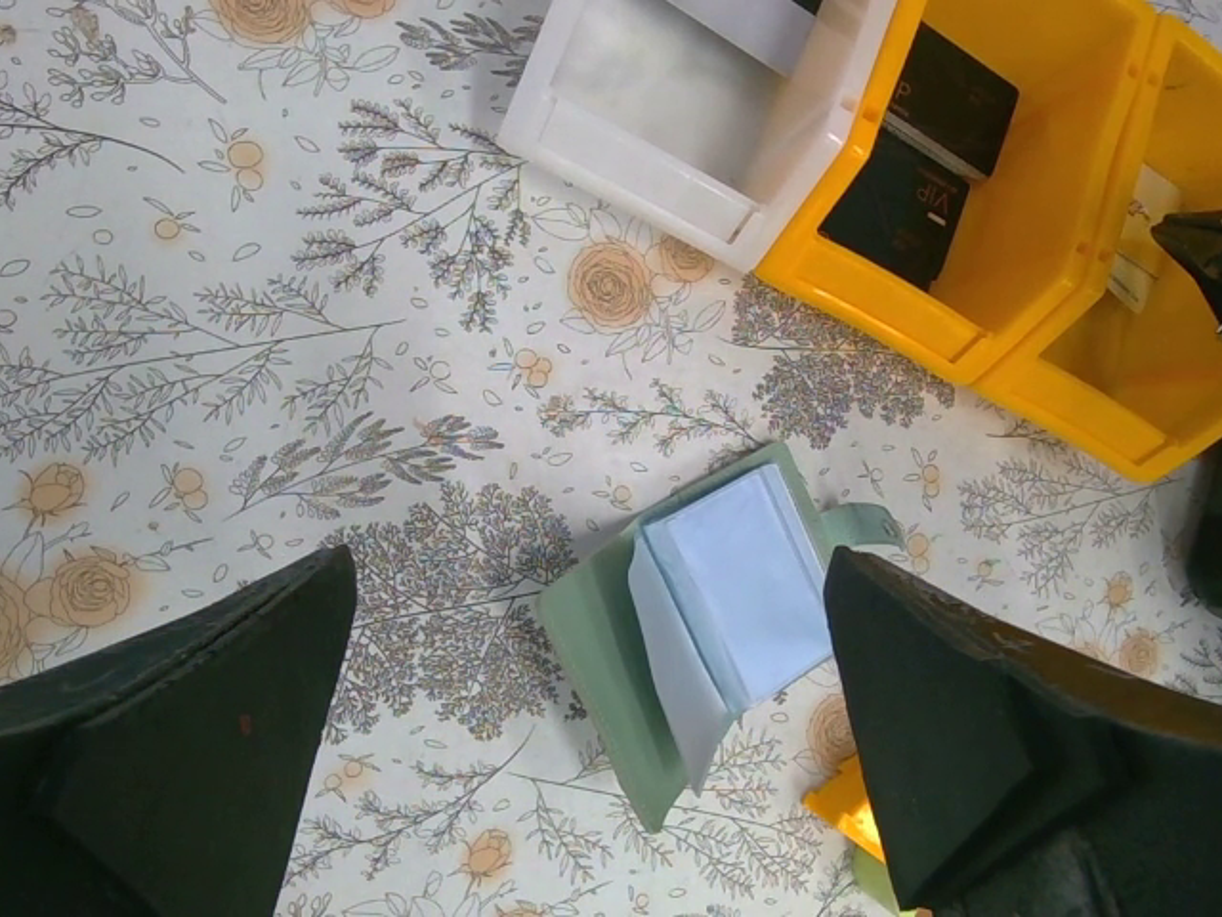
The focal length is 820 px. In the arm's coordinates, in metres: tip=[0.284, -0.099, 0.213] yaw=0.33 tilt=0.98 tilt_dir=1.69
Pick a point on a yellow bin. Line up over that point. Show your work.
Yellow bin: pixel (1066, 46)
Going straight down, the gripper lands at: (457, 548)
Gap right in the image ≈ 0.280 m
Gap up in the image ≈ 0.239 m
Image right, in the arm's axes = (cos(yaw), sin(yaw)) = (cos(0.33), sin(0.33)) = (0.946, 0.324)
Image up, in the arm's axes = (-sin(yaw), cos(yaw)) = (-0.324, 0.946)
Move = gap right × image right + gap up × image up = 0.280 × (0.946, 0.324) + 0.239 × (-0.324, 0.946) = (0.187, 0.317) m
Goal = tip + move = (0.284, -0.099) + (0.187, 0.317) = (0.471, 0.218) m
Distance to move = √(0.187² + 0.317²) = 0.368 m
Already lined up (within 0.02 m)? 0.368 ≥ 0.02, so no
